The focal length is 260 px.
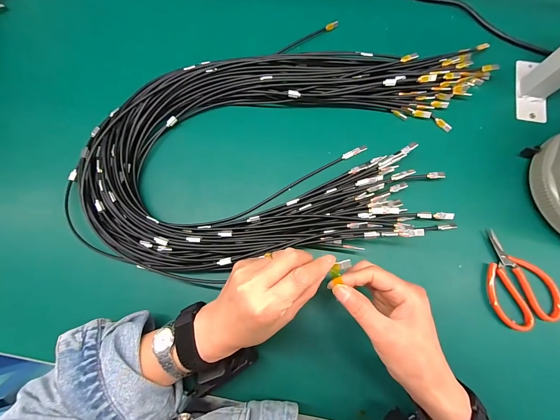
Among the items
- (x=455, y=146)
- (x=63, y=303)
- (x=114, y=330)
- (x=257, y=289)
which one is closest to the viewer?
(x=257, y=289)

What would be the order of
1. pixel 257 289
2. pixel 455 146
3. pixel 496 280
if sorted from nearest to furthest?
1. pixel 257 289
2. pixel 496 280
3. pixel 455 146

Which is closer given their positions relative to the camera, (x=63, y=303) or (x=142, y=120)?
(x=142, y=120)

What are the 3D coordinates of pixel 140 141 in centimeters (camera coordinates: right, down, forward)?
(-19.8, -9.6, 37.4)

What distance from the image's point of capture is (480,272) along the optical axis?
0.328m

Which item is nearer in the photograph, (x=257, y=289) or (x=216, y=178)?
(x=257, y=289)

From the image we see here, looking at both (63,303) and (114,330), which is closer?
(114,330)

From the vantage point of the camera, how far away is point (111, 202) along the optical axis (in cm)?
33.5

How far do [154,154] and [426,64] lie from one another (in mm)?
409

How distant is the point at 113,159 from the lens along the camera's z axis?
1.153 feet

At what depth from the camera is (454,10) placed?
1.395 ft

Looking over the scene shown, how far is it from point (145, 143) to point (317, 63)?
277 millimetres

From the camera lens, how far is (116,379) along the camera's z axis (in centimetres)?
24.7

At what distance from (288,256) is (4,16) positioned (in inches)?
27.17

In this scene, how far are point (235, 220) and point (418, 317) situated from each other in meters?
0.229

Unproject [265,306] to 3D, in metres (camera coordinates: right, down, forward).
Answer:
(-0.011, 0.074, 0.203)

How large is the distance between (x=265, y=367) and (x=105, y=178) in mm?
309

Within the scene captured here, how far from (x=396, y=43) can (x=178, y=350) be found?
517mm

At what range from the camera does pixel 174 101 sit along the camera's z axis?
386 millimetres

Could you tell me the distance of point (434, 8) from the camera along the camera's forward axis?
0.428m

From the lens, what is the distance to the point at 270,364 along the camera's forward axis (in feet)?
1.042

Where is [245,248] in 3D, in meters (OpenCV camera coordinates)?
(-0.043, 0.048, 0.330)

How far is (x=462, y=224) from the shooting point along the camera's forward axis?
13.39 inches
